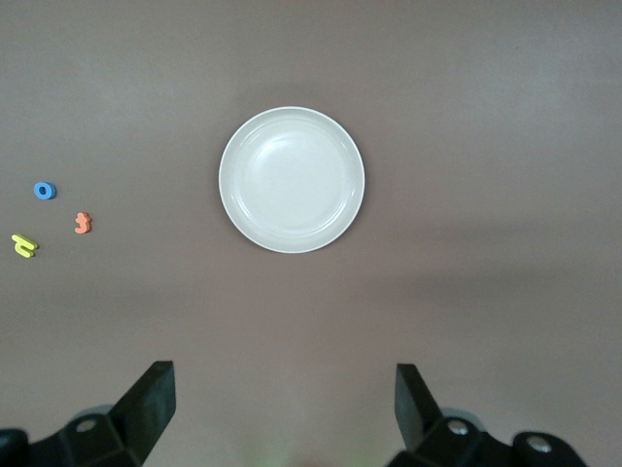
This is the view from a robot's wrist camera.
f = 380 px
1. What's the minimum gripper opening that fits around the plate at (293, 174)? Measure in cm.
19.8 cm
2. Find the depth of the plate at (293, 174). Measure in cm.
52.8 cm
